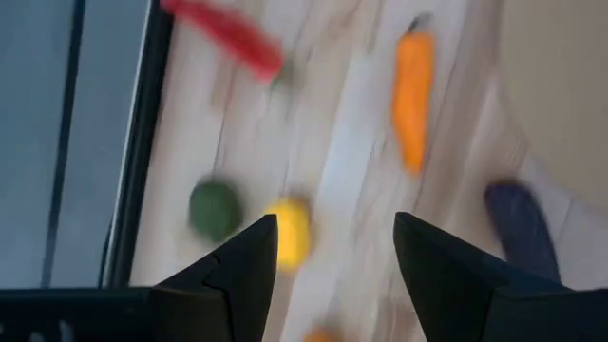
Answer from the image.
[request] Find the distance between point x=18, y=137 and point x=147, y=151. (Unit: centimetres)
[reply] 206.5 centimetres.
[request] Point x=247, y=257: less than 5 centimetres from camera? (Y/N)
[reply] N.
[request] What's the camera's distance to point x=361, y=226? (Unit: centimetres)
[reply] 31.7 centimetres.
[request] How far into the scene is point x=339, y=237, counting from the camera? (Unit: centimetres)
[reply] 32.5 centimetres.
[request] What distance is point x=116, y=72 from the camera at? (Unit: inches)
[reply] 60.1 inches.
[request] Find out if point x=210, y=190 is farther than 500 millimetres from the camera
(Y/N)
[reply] N.
